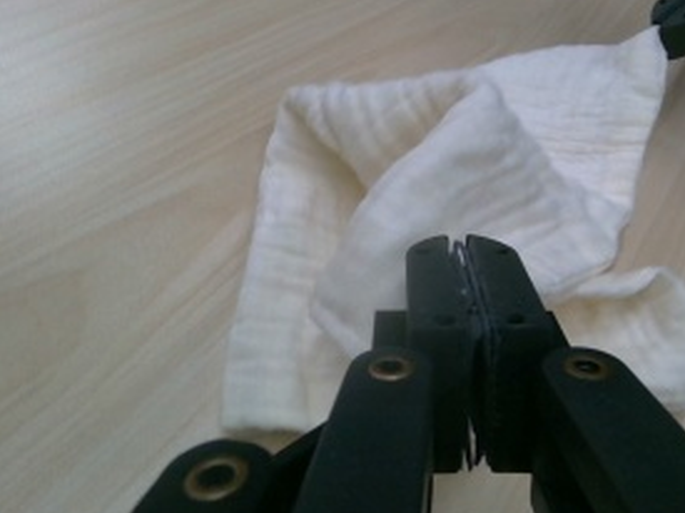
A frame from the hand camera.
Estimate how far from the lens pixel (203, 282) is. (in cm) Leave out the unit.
18.5
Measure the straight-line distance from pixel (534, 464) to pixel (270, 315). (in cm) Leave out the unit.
11.6
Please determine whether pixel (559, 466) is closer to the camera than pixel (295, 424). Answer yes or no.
yes
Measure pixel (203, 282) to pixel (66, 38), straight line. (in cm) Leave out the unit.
14.7
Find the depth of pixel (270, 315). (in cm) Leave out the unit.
17.9
